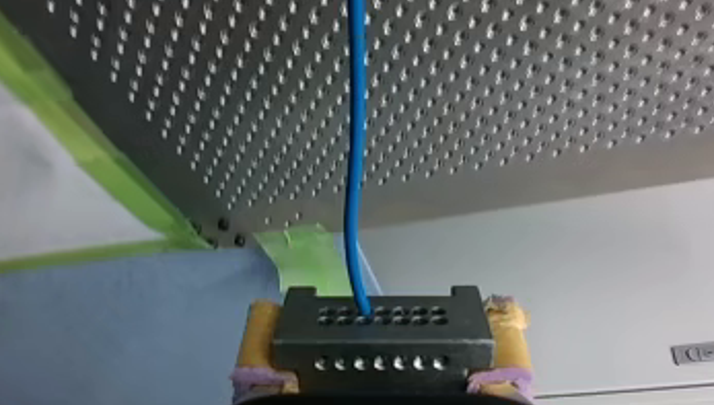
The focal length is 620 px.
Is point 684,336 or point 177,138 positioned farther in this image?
point 684,336

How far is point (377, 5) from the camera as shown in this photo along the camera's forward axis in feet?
1.224

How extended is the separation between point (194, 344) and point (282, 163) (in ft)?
1.084

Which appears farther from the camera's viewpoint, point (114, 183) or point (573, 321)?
point (573, 321)

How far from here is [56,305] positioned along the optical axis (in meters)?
0.675

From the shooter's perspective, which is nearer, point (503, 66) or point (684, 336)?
point (503, 66)

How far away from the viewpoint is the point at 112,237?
0.603 meters

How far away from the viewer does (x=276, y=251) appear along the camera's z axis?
1.886 feet

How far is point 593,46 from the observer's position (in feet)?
1.277

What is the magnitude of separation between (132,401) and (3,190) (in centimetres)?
44.4

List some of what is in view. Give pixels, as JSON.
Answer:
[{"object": "blue cable", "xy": [354, 124]}]

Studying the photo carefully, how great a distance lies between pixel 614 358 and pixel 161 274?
0.617 metres

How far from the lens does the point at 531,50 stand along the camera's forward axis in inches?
15.65

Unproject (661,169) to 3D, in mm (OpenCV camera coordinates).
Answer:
(240, -26, 486)

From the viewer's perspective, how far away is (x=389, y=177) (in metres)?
0.502

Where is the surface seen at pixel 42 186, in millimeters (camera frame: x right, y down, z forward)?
(-264, -13, 534)

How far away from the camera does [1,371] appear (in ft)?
2.659

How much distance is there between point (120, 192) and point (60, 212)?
0.071 m
